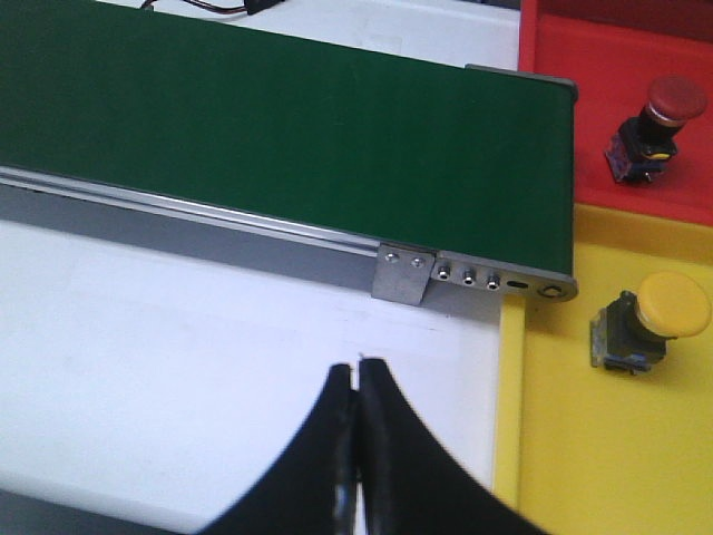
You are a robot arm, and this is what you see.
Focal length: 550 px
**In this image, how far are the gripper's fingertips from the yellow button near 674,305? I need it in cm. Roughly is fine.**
Roughly 24cm

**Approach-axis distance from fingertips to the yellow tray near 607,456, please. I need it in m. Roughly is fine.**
Roughly 0.17m

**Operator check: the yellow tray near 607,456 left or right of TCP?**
Right

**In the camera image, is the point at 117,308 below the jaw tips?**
No

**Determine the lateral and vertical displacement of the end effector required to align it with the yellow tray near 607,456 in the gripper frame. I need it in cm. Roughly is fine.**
Right: 15cm / down: 15cm

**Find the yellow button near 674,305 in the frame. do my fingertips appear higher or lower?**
Lower

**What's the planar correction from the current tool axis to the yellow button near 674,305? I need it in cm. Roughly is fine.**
Right: 17cm / down: 6cm

